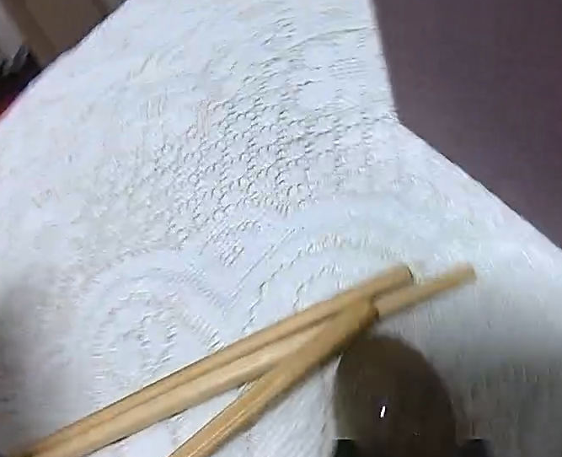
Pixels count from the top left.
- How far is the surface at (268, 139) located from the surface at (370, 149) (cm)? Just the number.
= 4.2
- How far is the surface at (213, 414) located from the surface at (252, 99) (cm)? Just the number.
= 13.4
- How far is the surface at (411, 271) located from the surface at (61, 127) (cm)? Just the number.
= 21.3
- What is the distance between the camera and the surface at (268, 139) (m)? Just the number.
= 0.203
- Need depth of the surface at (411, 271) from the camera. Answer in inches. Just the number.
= 5.9
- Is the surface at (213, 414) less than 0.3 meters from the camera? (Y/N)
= Y.
